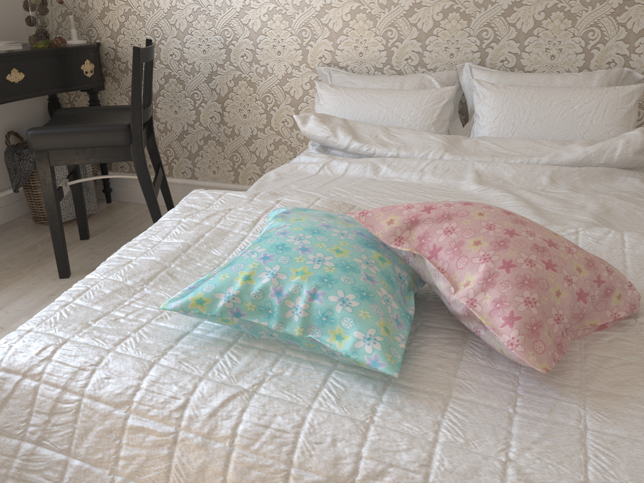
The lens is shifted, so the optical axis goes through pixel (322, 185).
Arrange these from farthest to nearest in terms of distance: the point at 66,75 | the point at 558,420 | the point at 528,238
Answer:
the point at 66,75
the point at 528,238
the point at 558,420

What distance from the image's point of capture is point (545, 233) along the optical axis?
0.88 m

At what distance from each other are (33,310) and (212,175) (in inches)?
41.7

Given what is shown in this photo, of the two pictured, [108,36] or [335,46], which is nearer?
[335,46]

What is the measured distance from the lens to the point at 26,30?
8.18ft

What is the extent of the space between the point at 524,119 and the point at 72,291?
1472 mm

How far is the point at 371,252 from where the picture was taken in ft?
2.87

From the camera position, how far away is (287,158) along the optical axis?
2.57 m

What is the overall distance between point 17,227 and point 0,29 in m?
0.93

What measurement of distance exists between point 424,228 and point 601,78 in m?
1.42

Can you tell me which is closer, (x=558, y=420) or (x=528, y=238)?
(x=558, y=420)

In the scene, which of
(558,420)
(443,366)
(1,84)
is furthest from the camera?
(1,84)

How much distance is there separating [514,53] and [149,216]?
183 cm

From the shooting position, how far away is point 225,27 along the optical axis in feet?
8.12

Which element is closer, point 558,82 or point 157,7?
point 558,82

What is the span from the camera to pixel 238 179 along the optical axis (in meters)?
2.69

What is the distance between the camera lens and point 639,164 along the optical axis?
1616 millimetres

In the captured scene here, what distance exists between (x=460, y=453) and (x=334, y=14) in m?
1.95

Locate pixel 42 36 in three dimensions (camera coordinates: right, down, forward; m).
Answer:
(-1.26, -0.67, 2.49)

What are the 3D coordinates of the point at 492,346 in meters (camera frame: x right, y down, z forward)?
(0.24, 0.22, 0.77)

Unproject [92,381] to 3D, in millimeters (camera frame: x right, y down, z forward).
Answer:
(-329, 280, 795)

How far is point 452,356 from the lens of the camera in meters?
0.81

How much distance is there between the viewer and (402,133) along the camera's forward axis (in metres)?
1.88
